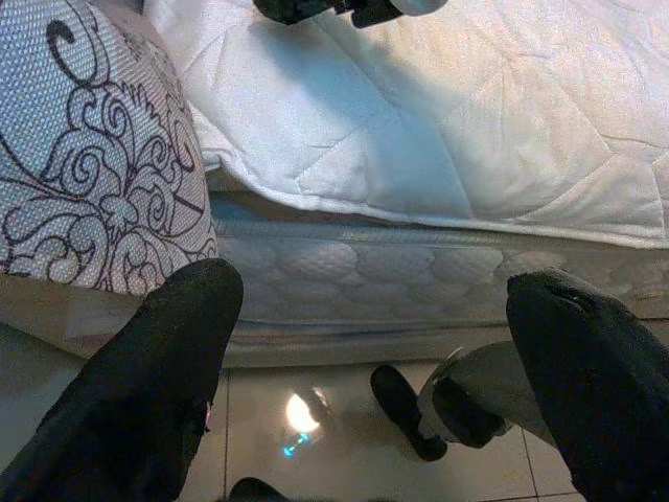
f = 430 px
How far is point (368, 37) from me, looking through this camera? [millimeters] Reply in plain English.
Depth: 292 mm.
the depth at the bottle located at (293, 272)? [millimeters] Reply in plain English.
I don't see any bottle in this image.
Point to the white quilt, then give the depth in millimeters.
(417, 126), 290 mm
For point (365, 291) and point (100, 146), which is farther from the camera? Reply in plain English.
Point (365, 291) is the more distant one.
